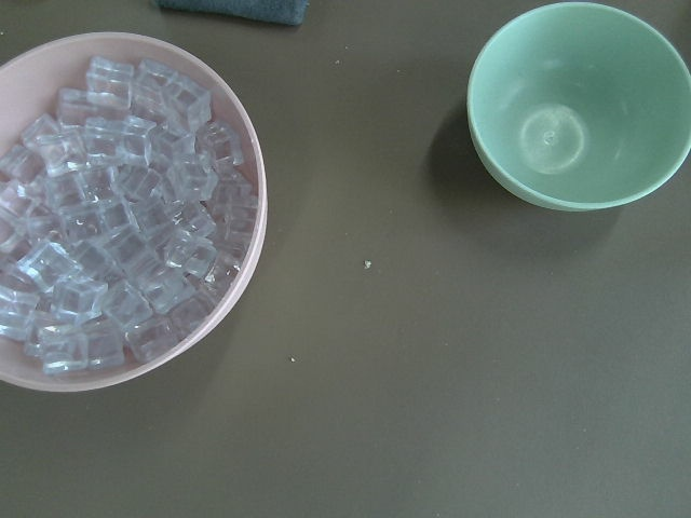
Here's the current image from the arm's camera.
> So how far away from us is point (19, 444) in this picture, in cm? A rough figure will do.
34 cm
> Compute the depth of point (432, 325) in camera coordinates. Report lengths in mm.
337 mm
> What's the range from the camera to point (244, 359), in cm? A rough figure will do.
34 cm
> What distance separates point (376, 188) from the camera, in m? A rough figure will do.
0.36 m
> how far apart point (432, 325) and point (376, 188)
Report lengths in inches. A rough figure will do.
4 in
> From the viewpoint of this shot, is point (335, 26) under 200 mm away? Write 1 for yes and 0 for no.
0
